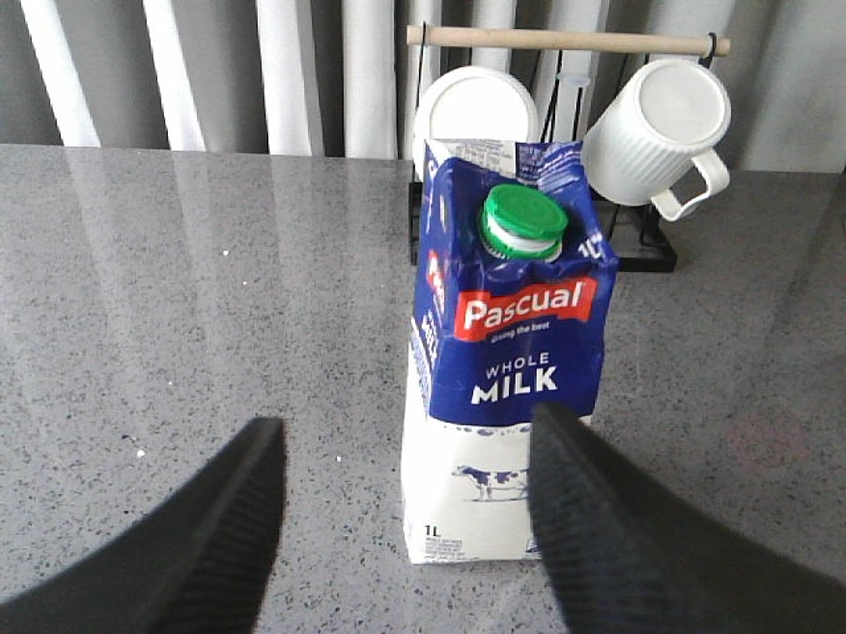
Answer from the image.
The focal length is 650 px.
To face the green cap head-on, the hand should translate 3.6 cm right and 1.5 cm up.
Counting only the direction the gripper points, the green cap is ahead of the jaw tips by 11.7 cm.
